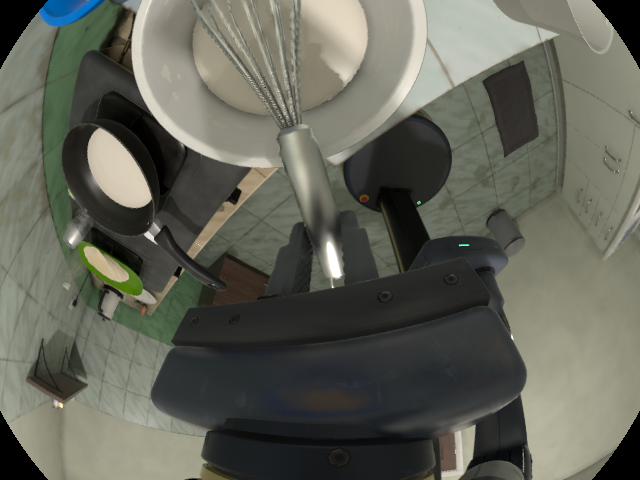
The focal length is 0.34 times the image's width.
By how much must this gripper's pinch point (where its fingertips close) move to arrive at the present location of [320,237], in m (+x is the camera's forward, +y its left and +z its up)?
(-0.019, 0.004, -0.007)

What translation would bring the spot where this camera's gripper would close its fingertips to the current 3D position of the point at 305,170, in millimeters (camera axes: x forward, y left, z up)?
(-41, 12, 29)

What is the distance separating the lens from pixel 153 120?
23.0cm

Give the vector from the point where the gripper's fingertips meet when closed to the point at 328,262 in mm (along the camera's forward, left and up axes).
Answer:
(-9, -1, -24)

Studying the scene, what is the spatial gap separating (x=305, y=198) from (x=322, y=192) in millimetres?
10

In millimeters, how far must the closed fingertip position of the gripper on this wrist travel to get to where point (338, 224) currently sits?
19

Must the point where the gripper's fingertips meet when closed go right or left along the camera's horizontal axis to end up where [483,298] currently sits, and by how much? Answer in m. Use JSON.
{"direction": "right", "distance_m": 0.039}

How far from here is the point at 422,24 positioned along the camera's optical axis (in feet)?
0.296

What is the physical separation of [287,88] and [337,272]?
12.0 centimetres

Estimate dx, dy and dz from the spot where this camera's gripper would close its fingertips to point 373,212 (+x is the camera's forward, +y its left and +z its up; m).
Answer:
(1.370, -0.379, 0.188)

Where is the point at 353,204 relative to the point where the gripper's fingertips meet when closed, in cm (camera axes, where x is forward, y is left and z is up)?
(131.4, -22.4, 23.4)

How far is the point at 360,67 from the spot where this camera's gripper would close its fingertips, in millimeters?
163

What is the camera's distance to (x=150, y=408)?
93.1cm

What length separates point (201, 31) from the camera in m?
0.118

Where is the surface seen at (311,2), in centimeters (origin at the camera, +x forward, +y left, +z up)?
(11.1, 0.8, 21.0)

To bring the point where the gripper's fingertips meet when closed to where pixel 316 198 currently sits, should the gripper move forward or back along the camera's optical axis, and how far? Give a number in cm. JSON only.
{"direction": "back", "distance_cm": 3.2}

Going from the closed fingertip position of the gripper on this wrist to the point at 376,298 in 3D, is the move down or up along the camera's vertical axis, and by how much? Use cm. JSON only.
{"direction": "down", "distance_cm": 2.5}

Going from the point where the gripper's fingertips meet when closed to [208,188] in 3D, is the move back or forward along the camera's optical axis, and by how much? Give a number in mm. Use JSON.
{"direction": "forward", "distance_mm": 189}

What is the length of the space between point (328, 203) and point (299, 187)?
2.0 cm

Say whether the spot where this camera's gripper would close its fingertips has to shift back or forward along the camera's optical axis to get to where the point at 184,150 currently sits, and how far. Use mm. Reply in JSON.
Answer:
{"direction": "forward", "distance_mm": 122}
